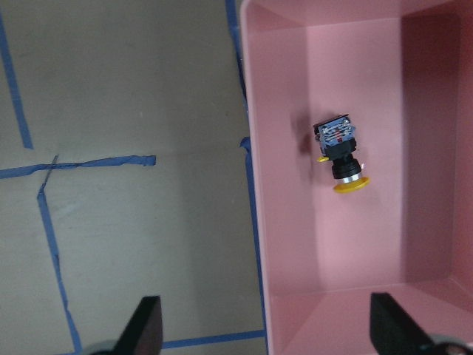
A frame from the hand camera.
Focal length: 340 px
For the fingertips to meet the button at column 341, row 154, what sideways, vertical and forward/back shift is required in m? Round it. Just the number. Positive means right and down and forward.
(0.09, -0.06, 0.20)
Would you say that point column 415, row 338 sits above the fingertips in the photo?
no
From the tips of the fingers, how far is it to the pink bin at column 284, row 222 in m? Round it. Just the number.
0.24
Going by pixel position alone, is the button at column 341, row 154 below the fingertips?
no
